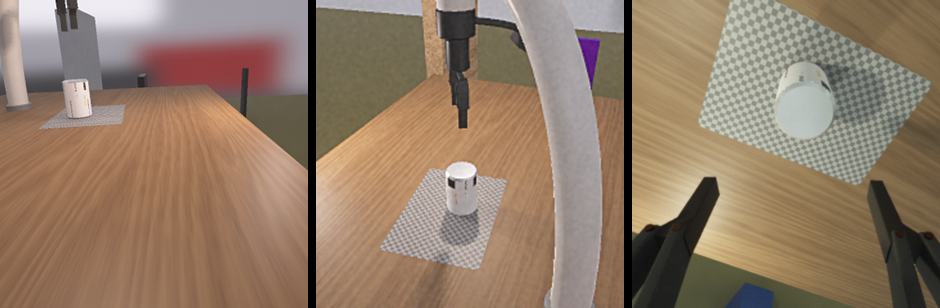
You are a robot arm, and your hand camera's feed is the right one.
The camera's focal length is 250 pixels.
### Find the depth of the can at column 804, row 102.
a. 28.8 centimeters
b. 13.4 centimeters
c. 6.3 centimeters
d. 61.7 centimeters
a. 28.8 centimeters

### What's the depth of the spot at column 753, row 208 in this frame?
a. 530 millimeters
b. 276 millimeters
a. 530 millimeters

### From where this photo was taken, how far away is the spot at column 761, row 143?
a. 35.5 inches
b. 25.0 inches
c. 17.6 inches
c. 17.6 inches

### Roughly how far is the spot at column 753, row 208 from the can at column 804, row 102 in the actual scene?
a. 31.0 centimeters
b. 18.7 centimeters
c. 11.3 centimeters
a. 31.0 centimeters

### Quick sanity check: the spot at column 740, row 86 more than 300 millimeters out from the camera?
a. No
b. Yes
b. Yes

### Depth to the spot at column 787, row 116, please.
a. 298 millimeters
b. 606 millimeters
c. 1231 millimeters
a. 298 millimeters

